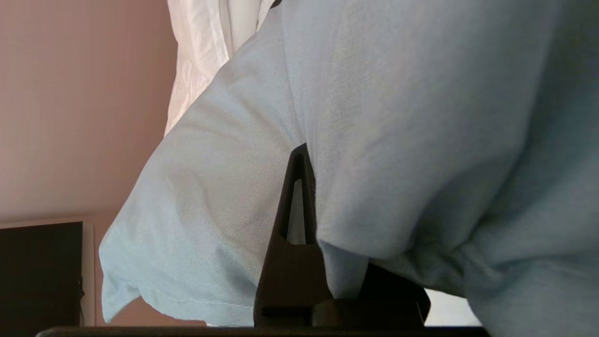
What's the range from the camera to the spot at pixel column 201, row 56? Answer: approximately 0.99 m
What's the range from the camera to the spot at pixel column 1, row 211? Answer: approximately 2.33 m
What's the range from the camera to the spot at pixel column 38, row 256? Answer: approximately 2.25 m
